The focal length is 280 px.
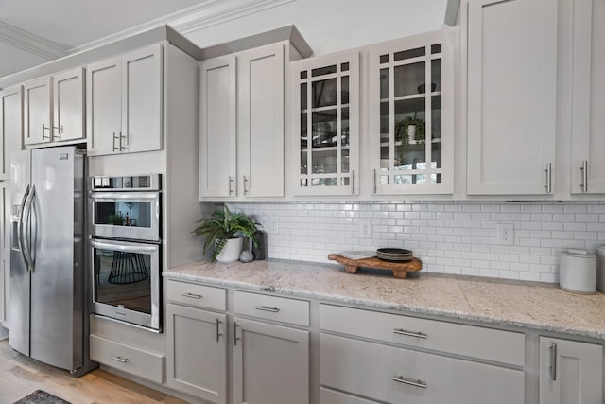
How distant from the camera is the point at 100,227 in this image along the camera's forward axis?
2178 mm

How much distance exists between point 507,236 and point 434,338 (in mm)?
893

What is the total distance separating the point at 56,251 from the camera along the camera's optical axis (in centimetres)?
223

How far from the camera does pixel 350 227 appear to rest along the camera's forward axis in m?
2.11

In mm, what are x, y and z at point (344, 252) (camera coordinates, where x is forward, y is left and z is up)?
(1995, -295, -351)

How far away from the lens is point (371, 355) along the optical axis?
1.43 metres

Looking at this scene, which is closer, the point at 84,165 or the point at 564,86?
the point at 564,86

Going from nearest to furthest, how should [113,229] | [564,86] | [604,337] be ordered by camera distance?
[604,337], [564,86], [113,229]

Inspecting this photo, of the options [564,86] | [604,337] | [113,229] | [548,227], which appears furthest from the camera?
[113,229]

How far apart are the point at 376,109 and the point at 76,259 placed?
2.45 metres

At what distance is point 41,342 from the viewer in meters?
2.33

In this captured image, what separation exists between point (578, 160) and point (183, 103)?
2.37 meters

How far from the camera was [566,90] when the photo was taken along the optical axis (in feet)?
4.54

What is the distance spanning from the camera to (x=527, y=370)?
121 centimetres

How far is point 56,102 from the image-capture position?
2404 mm

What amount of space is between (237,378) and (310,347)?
1.79 feet

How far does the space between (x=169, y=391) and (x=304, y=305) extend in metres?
1.33

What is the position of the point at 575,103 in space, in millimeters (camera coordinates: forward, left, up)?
(1365, -1308, 471)

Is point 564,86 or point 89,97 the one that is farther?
point 89,97

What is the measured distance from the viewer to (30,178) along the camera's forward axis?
7.78 ft

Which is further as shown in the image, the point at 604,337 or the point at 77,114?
the point at 77,114

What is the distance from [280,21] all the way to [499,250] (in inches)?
94.8

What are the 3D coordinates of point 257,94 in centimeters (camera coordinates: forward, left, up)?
(204, 32, 77)
